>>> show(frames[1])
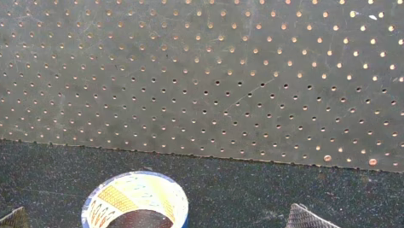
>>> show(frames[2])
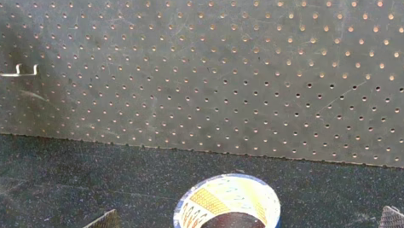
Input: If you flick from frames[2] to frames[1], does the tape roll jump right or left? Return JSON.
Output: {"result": "left"}
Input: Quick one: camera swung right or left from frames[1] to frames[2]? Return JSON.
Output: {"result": "left"}
